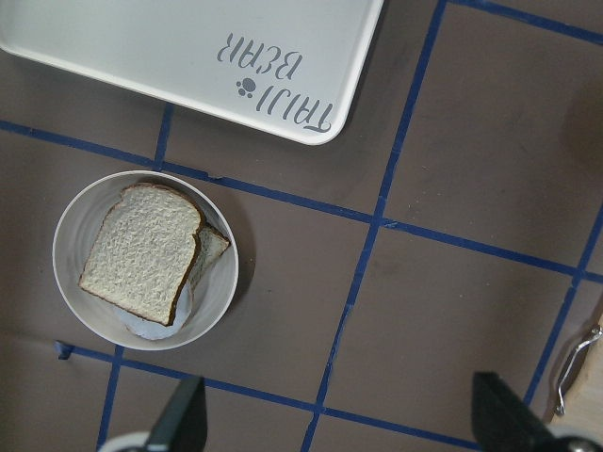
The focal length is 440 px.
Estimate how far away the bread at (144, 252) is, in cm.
45.7
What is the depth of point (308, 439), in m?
0.530
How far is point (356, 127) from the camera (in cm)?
46.1
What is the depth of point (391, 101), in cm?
45.6
